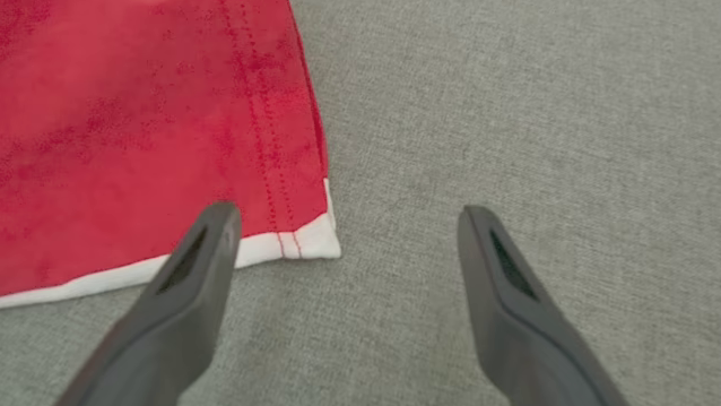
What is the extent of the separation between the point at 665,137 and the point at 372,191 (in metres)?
0.110

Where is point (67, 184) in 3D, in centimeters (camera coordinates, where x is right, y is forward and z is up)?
(-8.4, 15.9, 0.5)

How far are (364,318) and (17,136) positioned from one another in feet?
0.365

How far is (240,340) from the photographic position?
156mm

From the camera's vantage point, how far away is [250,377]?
0.152 metres

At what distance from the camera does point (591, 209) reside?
0.181m

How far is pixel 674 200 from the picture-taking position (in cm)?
18.6

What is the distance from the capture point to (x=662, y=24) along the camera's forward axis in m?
0.238

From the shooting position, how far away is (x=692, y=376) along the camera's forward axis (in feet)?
0.519

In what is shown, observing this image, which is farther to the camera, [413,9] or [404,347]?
[413,9]

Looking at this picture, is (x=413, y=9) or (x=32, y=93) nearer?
(x=32, y=93)

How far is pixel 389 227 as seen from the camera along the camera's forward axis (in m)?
0.172

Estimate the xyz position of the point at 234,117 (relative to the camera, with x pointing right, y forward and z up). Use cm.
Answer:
(-3.7, 16.3, 2.5)

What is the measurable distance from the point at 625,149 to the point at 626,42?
0.061m

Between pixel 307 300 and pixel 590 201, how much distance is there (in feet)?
0.315

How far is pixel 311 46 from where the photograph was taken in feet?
0.689

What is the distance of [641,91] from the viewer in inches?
8.33

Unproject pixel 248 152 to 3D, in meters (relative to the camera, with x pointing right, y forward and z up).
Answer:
(-0.033, 0.164, 0.015)

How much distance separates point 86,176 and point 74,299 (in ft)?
0.114

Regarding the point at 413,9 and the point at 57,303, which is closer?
the point at 57,303

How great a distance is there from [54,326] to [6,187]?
42 mm
